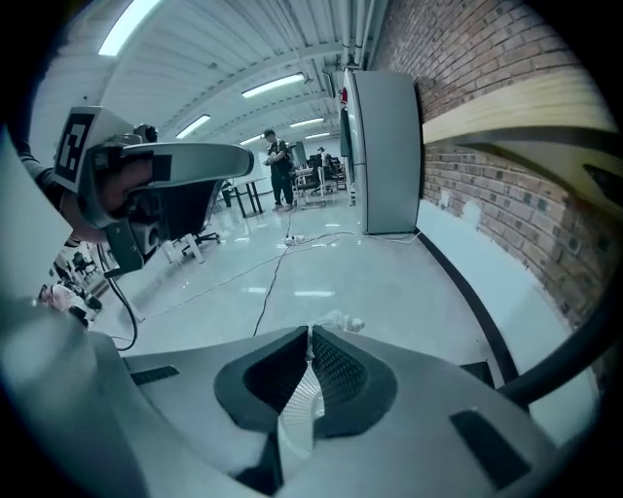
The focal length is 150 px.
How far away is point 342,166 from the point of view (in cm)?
422.8

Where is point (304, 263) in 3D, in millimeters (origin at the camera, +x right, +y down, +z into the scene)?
(-59, 82, 1208)

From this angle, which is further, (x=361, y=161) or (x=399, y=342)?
(x=361, y=161)

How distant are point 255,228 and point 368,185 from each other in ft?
5.881

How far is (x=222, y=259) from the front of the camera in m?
1.501

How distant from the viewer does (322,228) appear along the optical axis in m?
1.803

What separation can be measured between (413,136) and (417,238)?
928 millimetres

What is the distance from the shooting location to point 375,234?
56.48 inches

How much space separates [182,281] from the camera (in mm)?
1226

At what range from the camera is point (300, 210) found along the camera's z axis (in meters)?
2.796

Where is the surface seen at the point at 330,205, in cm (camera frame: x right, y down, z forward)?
(37.0, -92.3, 275.7)

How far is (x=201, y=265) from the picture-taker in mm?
1465

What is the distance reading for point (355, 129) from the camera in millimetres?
996

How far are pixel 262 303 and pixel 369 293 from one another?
664 mm

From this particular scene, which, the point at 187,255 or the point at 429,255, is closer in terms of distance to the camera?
the point at 429,255

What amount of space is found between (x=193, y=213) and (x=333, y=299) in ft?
2.696

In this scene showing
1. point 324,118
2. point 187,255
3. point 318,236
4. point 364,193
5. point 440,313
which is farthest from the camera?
point 324,118
